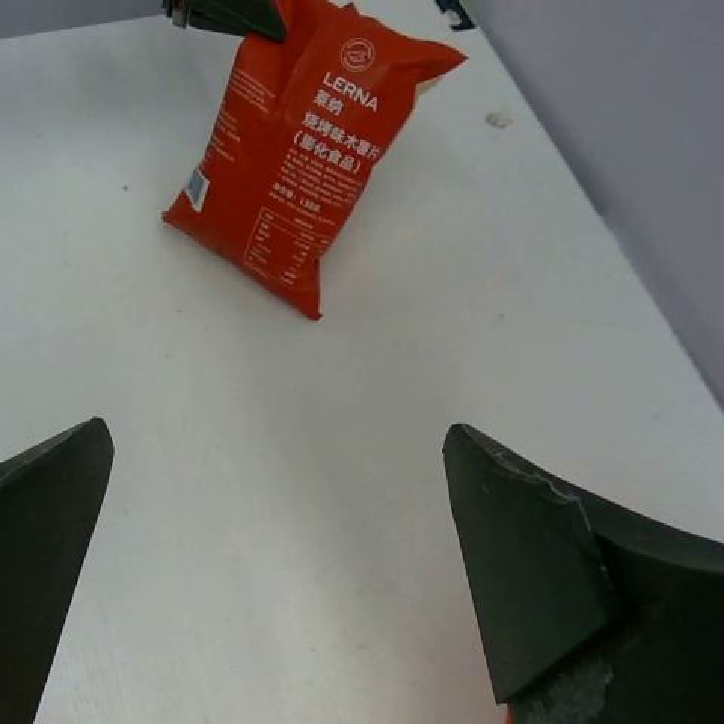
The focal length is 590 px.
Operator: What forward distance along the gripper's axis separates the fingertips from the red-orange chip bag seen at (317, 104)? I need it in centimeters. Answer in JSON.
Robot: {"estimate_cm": 37}
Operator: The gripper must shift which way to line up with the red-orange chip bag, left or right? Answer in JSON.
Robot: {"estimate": "right"}
